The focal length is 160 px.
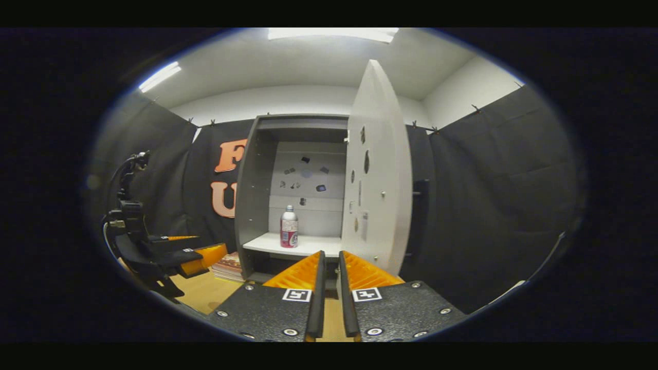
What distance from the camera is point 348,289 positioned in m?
0.078

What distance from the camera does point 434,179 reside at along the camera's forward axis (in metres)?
0.998

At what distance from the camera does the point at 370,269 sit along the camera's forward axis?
0.349ft

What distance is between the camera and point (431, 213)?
95.5 centimetres

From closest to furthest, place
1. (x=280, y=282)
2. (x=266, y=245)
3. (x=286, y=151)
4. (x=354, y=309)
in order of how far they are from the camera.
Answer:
(x=354, y=309) → (x=280, y=282) → (x=266, y=245) → (x=286, y=151)

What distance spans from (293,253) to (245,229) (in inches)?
8.77

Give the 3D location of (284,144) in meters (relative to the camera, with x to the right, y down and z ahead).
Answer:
(-0.260, -0.344, 0.820)

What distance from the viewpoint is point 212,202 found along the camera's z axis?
0.978 m

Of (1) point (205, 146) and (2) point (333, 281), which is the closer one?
(2) point (333, 281)

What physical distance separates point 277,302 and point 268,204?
811mm

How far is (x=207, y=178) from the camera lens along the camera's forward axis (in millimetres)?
964

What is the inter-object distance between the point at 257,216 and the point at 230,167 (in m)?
0.638

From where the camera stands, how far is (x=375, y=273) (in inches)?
3.89

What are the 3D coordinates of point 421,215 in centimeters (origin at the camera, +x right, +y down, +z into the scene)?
(67.3, 15.0, 97.7)

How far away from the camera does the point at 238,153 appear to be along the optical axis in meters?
0.990

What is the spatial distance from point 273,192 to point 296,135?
36.4 cm

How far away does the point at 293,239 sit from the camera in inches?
23.08

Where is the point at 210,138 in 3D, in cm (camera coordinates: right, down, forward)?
(-106.9, -60.2, 95.2)

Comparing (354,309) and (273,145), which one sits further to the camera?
(273,145)

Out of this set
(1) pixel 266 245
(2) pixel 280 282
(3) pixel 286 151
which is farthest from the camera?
(3) pixel 286 151

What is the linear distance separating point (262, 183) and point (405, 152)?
0.696 meters

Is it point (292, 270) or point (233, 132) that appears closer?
point (292, 270)

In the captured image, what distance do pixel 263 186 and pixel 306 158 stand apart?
0.950 ft
